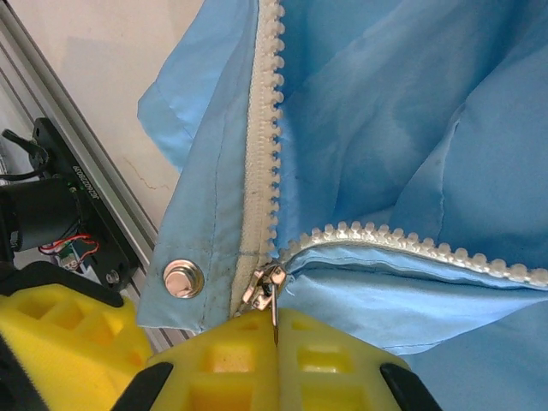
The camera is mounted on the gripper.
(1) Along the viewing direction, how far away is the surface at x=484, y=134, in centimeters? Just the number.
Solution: 11.7
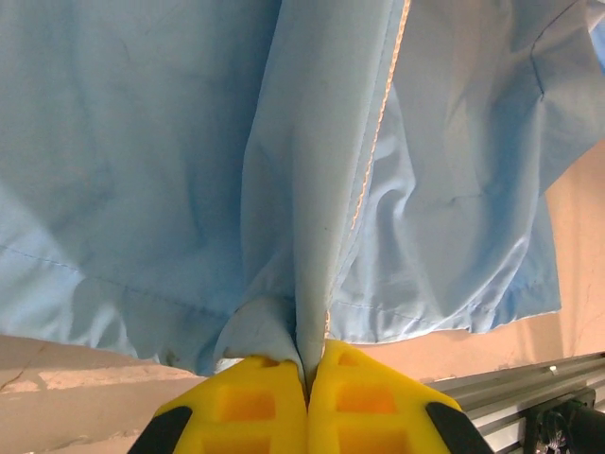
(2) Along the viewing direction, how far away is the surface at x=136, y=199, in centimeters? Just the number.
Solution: 14.4
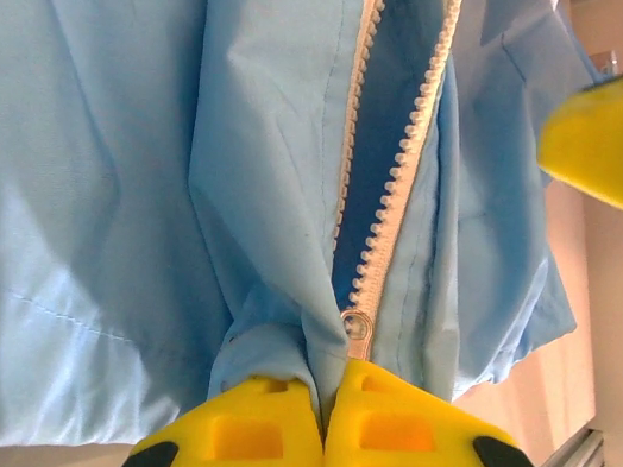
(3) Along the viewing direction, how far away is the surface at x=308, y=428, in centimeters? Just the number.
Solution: 6.9
